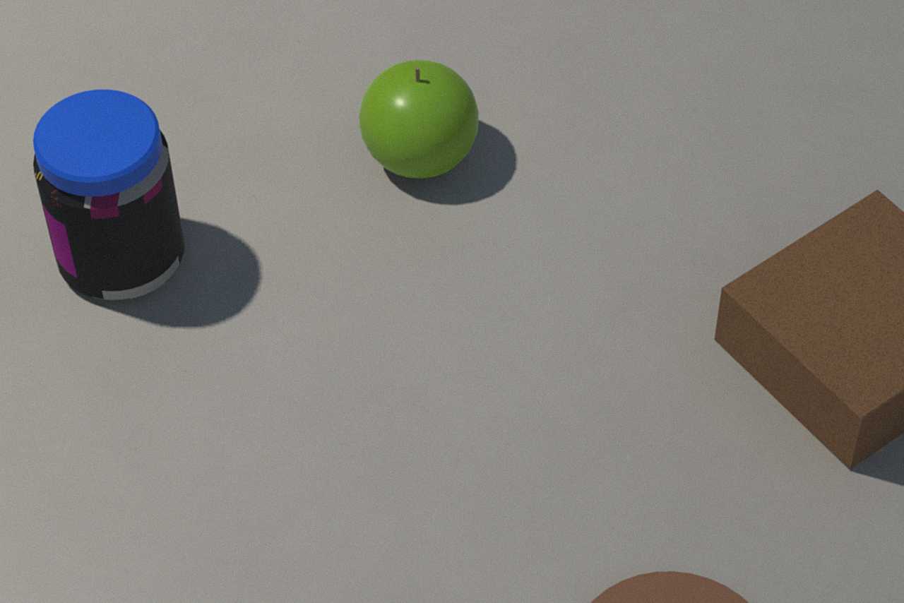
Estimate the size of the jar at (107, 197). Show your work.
Physical span ≈ 11.7 cm
Endpoints: (89, 90), (125, 299)
Span in pixels = √((125 - 89)² + (299 - 90)²) = 212 px
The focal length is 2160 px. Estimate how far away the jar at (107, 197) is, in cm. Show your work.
Distance = focal length × physical span / span in pixels = 2160 × 11.7 / 212 = 119.2 cm
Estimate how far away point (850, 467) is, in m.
1.112
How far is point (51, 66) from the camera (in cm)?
129.9
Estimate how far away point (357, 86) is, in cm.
128.6
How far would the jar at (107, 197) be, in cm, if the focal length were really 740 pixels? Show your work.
Distance = focal length × physical span / span in pixels = 740 × 11.7 / 212 = 40.8 cm
